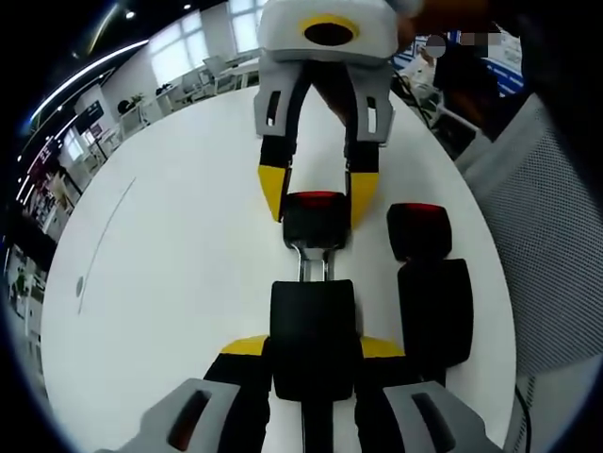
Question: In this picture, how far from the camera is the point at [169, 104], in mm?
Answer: Maybe 2003 millimeters.

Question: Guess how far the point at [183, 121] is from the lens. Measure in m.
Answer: Estimated at 0.374 meters.

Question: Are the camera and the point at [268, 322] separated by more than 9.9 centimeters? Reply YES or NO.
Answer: YES

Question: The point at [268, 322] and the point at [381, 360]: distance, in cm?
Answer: Just about 8.8 centimeters.

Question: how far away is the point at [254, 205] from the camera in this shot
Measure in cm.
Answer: About 19.3 centimeters from the camera.

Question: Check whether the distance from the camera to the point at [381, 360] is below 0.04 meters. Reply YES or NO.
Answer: NO

